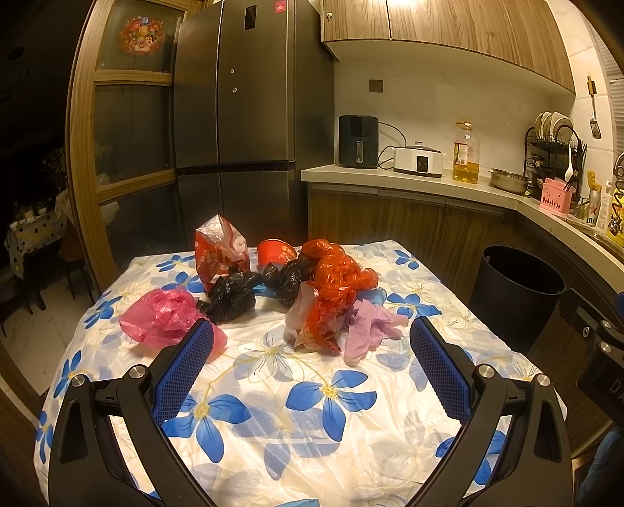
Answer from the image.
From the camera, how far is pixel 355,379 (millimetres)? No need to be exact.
roughly 258 mm
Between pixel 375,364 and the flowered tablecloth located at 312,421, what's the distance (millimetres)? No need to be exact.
roughly 111 mm
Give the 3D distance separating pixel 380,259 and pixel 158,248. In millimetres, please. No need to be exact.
roughly 1255 mm
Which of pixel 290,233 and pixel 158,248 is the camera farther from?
pixel 158,248
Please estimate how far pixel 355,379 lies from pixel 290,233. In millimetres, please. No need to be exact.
roughly 820 mm
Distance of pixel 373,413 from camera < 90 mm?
no
